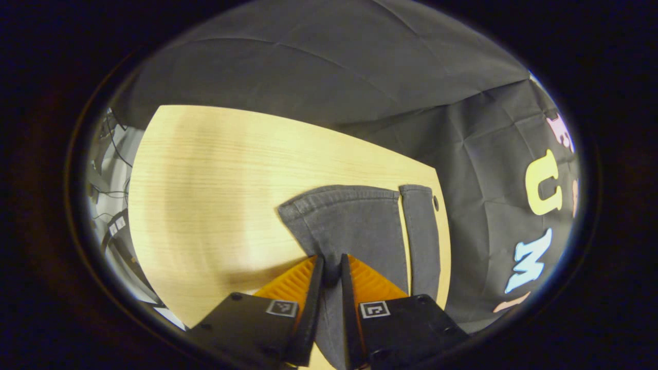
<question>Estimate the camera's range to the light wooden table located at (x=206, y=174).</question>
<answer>12.6 centimeters</answer>
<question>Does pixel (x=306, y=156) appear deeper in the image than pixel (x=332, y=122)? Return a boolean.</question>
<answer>False</answer>
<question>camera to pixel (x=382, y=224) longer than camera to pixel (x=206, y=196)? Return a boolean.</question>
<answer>True</answer>
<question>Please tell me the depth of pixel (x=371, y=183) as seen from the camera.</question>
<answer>28.9 centimeters</answer>
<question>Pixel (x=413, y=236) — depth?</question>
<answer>34.9 centimeters</answer>
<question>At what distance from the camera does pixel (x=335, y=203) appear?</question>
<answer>20.2 centimeters</answer>
